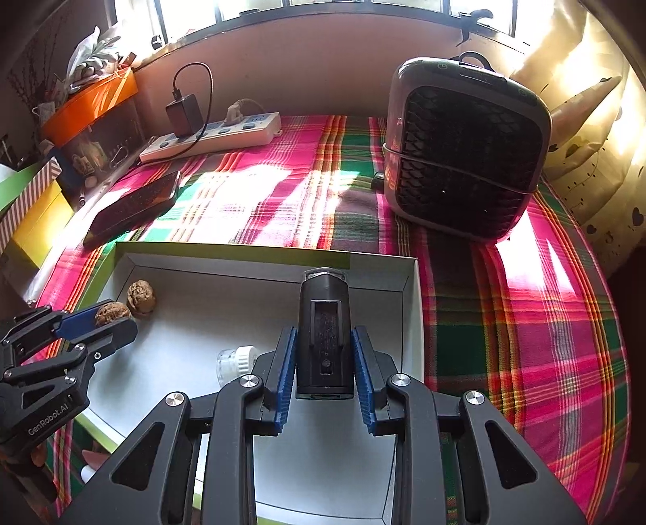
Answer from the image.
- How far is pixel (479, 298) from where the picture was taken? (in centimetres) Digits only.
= 15.2
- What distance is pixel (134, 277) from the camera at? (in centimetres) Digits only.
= 18.2
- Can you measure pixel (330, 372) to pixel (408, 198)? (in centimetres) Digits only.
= 13.4
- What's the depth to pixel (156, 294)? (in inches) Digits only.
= 6.7
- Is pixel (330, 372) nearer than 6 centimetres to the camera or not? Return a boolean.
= false
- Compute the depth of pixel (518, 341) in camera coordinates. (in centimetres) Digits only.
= 12.9
